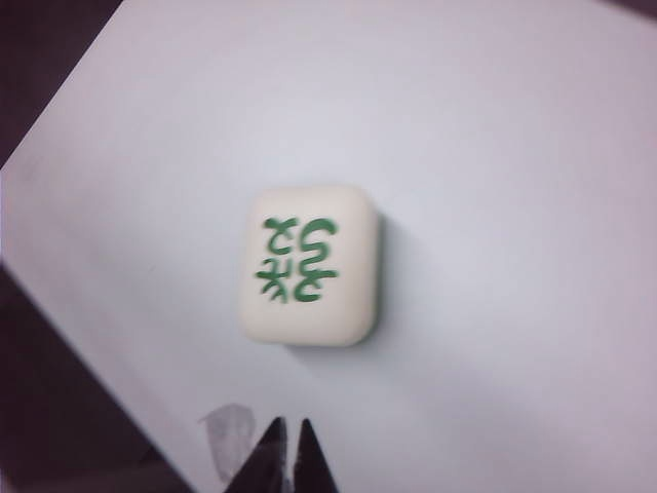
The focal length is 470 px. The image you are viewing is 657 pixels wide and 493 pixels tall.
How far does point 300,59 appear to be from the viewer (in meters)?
0.39

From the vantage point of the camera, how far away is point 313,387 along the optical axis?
328 millimetres

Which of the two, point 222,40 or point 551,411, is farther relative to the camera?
point 222,40

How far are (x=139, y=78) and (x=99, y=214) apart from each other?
0.425 ft

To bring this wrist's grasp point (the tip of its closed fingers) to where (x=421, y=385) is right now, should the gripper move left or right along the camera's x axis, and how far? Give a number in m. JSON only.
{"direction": "right", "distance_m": 0.066}

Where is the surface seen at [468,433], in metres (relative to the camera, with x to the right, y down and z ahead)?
(0.084, 0.119, 0.294)

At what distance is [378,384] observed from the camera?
1.037 feet

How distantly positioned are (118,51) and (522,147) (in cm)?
37.3

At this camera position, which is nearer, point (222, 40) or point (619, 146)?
point (619, 146)

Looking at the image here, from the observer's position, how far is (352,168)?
13.88 inches

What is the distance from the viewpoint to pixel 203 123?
0.40m

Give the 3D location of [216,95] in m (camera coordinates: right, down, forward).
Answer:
(-0.102, -0.129, 0.402)

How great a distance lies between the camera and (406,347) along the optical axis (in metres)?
0.32

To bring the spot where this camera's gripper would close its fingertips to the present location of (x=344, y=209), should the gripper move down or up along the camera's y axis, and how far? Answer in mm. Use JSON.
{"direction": "up", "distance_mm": 59}

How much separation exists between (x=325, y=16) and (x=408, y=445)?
1.088ft

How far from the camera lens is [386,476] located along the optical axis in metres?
0.30

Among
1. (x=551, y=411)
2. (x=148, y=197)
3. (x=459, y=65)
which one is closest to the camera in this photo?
(x=551, y=411)

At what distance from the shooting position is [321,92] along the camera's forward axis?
37.3 cm

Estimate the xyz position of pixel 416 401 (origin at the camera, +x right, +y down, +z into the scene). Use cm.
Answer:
(5.4, 10.2, 30.7)

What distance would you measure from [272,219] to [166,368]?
0.524 ft

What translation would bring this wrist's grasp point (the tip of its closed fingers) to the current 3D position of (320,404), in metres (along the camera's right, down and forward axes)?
(-0.001, 0.073, 0.229)

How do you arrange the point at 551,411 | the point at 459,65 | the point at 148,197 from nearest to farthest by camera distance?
the point at 551,411 → the point at 459,65 → the point at 148,197

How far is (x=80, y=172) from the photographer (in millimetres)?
429

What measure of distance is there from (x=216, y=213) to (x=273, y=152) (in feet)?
0.22

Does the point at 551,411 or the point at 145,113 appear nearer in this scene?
the point at 551,411

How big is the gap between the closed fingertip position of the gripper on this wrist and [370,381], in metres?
0.23

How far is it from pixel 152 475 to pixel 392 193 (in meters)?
0.28
